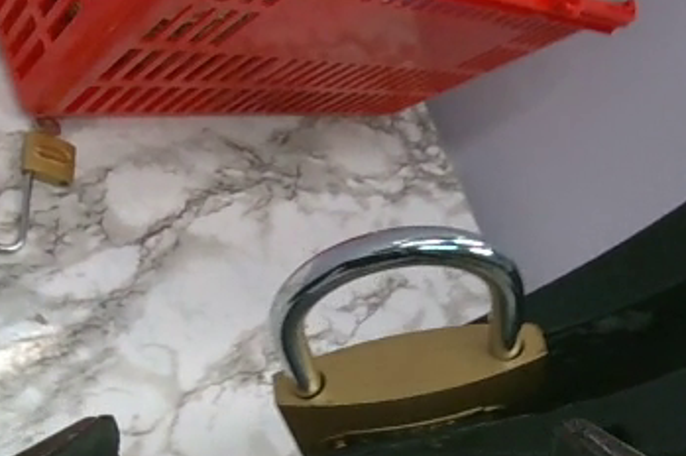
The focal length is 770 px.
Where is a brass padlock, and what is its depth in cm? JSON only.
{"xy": [413, 382], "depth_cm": 19.0}
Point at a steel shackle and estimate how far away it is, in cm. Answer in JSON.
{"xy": [401, 246], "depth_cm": 15.4}
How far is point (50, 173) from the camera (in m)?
0.458
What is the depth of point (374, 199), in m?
0.701
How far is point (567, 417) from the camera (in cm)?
19.3
